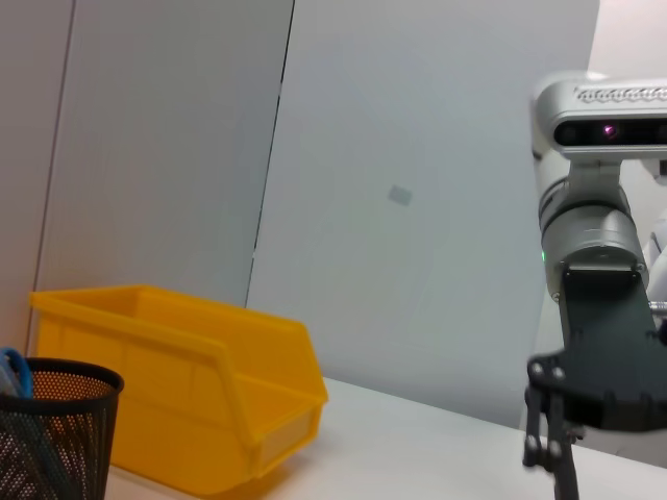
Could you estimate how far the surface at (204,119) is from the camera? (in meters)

Roughly 0.739 m from the viewpoint.

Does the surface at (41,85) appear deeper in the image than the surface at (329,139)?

no

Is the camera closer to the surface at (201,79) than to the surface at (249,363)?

no

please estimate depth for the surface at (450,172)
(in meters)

0.844 m from the camera.

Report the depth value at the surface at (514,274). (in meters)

Roughly 0.822 m from the viewpoint.

